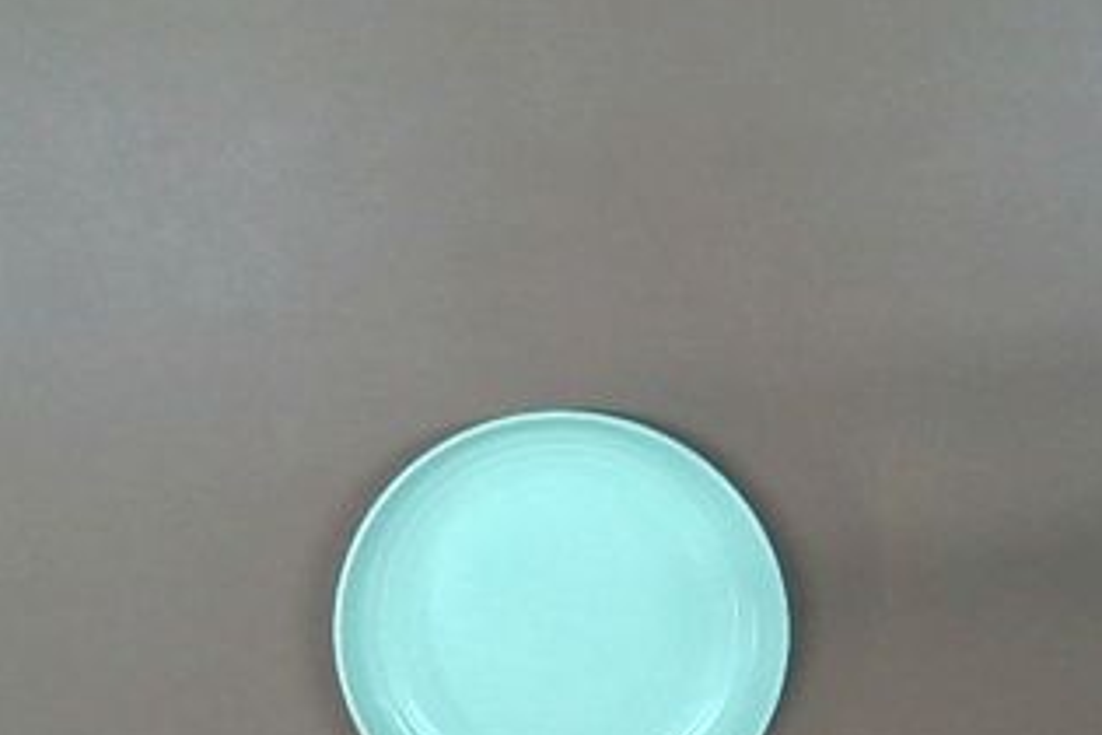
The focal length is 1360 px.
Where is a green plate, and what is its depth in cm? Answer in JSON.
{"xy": [561, 631], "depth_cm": 61.5}
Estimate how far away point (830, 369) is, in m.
0.600
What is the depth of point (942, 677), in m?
0.623
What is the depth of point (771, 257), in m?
0.592
